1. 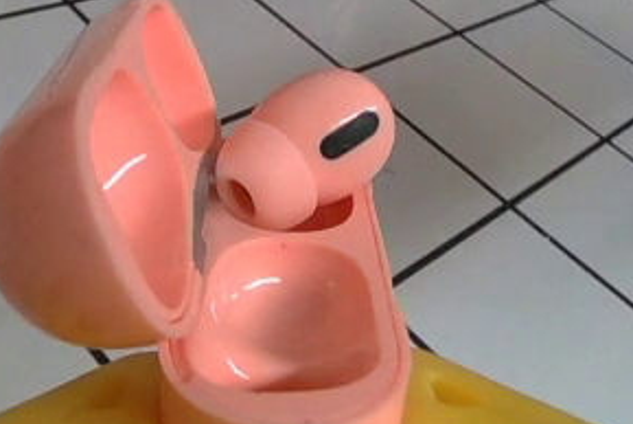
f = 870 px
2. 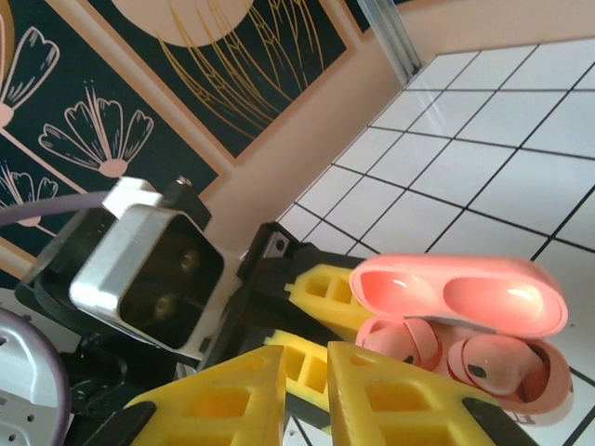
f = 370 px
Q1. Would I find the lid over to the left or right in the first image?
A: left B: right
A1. A

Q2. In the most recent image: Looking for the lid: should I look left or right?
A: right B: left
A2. A

